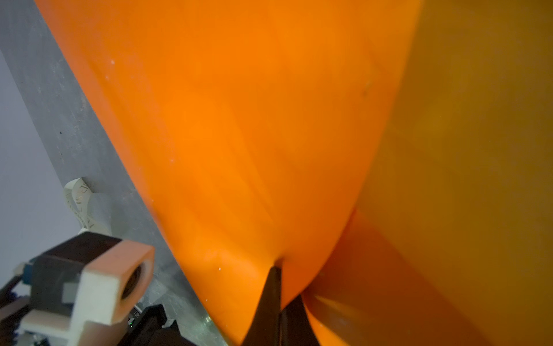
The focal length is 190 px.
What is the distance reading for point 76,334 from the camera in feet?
0.323

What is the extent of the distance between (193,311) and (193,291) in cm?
3.2

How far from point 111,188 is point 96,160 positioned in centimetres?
3.7

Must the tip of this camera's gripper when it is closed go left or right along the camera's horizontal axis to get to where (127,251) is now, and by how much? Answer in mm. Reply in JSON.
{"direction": "left", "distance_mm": 91}

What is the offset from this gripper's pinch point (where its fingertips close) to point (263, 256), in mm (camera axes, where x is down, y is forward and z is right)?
(-6, 8, -7)

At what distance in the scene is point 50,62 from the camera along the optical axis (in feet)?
0.728

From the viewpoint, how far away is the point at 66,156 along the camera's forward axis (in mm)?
336

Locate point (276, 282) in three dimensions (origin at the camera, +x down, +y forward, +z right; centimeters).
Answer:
(4.4, 7.9, -0.1)

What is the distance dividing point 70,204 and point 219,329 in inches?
20.99

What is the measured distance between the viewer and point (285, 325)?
0.060 meters

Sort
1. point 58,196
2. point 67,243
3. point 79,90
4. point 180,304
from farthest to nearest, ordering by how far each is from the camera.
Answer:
point 58,196, point 180,304, point 79,90, point 67,243

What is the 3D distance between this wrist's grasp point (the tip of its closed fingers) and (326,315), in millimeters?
28

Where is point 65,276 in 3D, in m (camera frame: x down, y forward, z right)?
(0.051, 0.097, -0.107)

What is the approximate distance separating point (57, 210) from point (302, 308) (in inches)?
27.97

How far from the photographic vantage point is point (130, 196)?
0.687 ft

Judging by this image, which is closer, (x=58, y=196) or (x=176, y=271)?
(x=176, y=271)

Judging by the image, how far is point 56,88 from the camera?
0.243m

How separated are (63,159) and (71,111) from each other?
19.8 cm

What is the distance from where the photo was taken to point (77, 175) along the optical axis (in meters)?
0.335

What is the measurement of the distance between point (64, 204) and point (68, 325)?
23.32 inches

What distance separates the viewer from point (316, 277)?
0.088 metres

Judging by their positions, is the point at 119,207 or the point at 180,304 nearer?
the point at 180,304

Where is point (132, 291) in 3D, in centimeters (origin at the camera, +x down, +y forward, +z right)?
(7.2, 11.9, -9.0)

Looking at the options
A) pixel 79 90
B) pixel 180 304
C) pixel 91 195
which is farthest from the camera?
pixel 91 195

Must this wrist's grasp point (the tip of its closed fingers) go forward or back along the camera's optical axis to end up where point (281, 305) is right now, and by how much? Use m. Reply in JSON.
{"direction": "back", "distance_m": 0.027}

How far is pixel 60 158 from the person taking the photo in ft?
1.230

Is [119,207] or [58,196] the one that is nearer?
[119,207]
